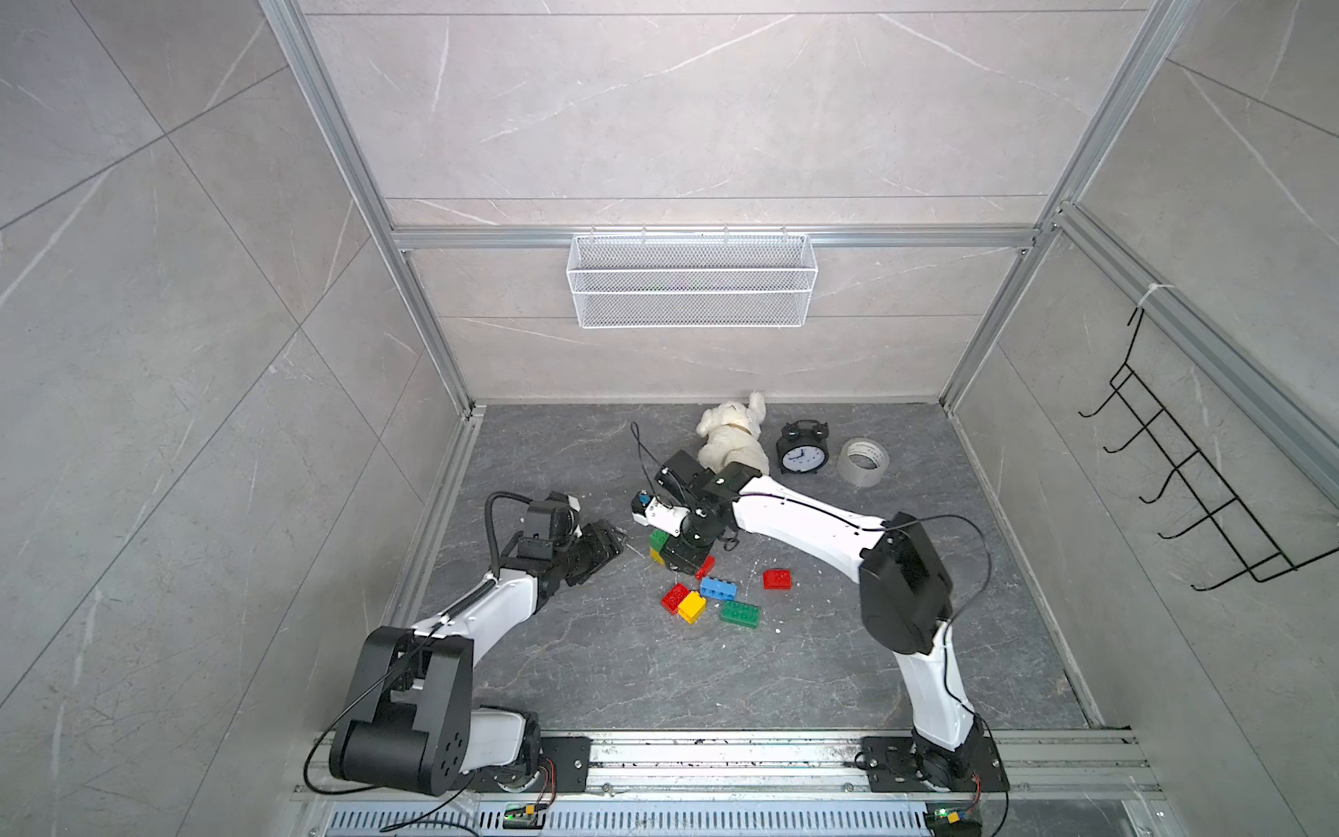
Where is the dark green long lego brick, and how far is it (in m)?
(752, 616), 0.881 m
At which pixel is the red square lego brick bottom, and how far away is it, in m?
(675, 596), 0.904 m
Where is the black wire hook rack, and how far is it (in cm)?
(1225, 511), 64.1 cm
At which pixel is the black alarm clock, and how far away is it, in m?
(802, 447), 1.034 m
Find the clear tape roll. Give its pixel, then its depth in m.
(871, 448), 1.109 m
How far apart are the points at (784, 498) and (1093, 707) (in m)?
0.713
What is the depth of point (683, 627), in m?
0.890
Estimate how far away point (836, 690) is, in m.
0.822
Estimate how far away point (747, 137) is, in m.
0.816
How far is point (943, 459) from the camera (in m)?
1.129
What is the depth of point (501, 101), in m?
0.782
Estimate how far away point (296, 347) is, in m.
0.738
